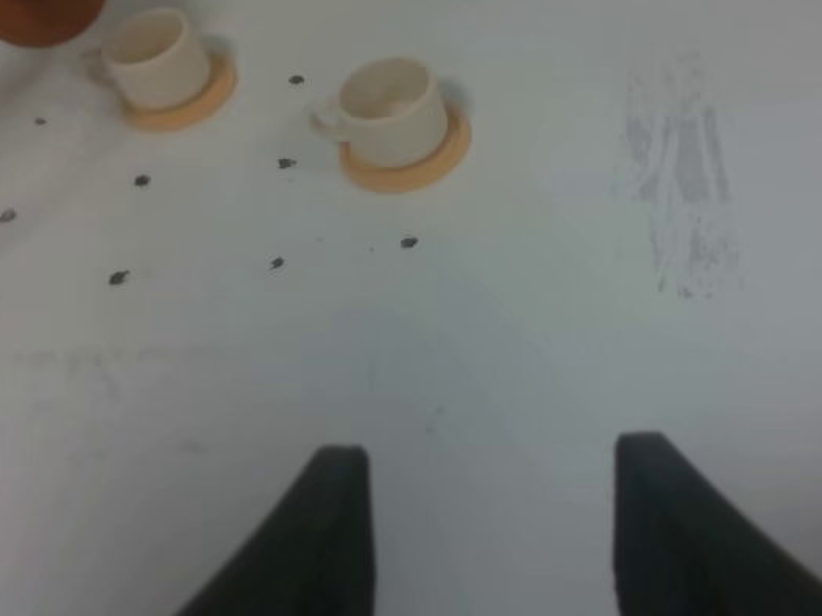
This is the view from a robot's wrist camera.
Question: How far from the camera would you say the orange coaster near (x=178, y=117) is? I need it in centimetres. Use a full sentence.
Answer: Relative to the camera, the orange coaster near (x=178, y=117) sits at a depth of 57.5 centimetres.

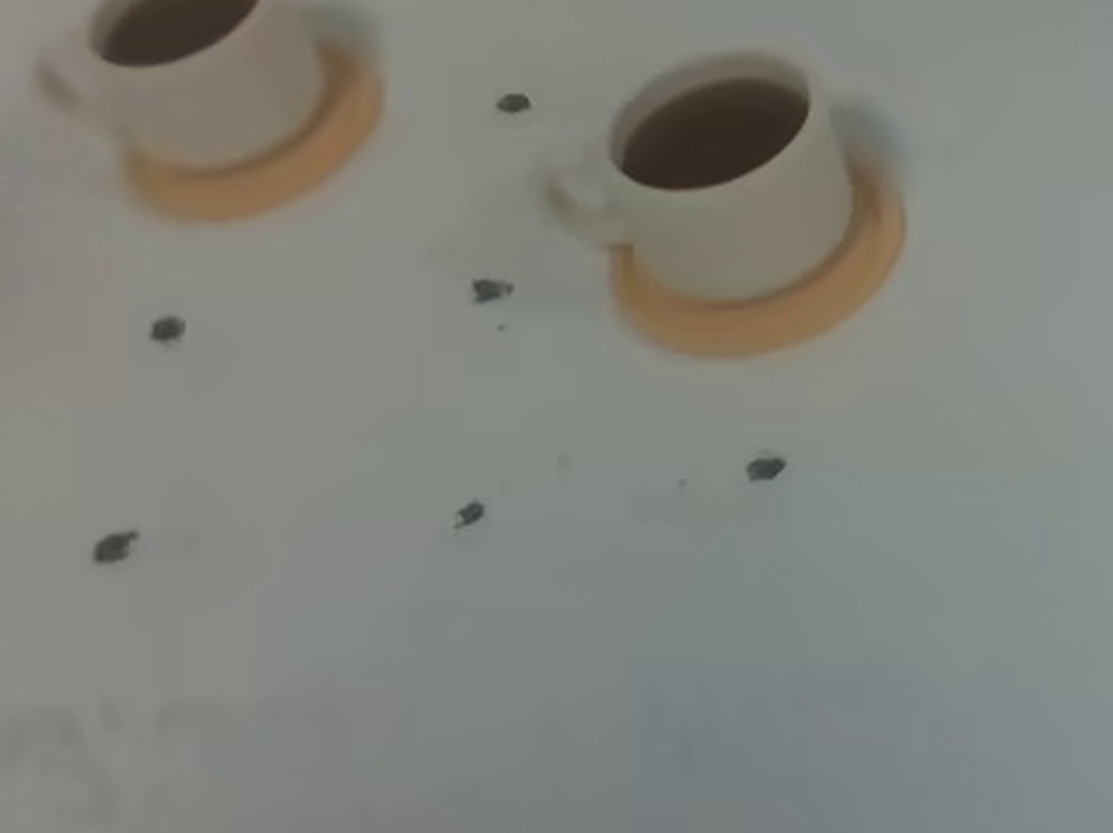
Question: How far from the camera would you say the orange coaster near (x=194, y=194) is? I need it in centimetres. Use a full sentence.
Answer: Relative to the camera, the orange coaster near (x=194, y=194) sits at a depth of 57.7 centimetres.

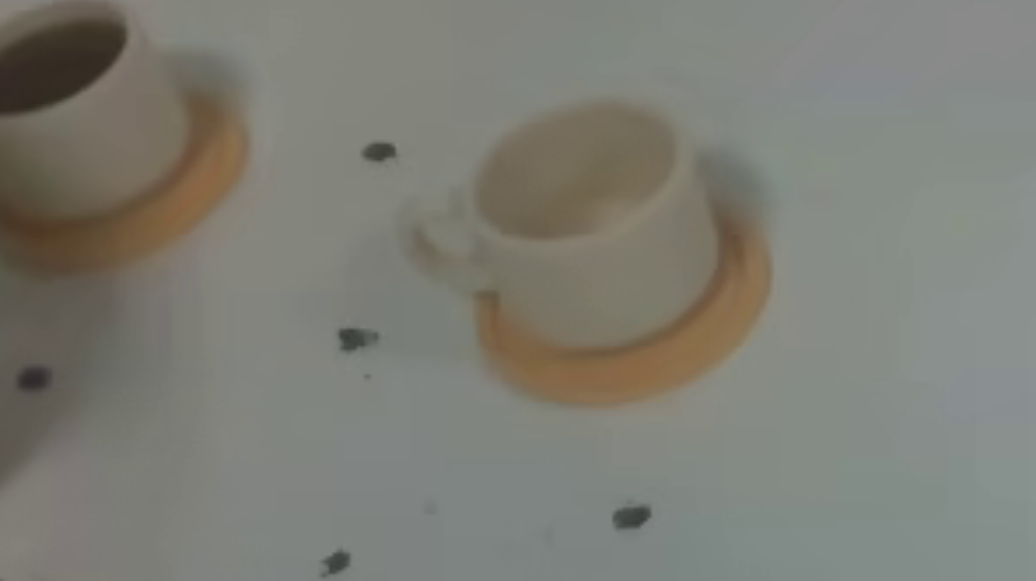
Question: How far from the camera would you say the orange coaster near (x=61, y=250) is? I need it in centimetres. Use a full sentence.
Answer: Relative to the camera, the orange coaster near (x=61, y=250) sits at a depth of 57.6 centimetres.

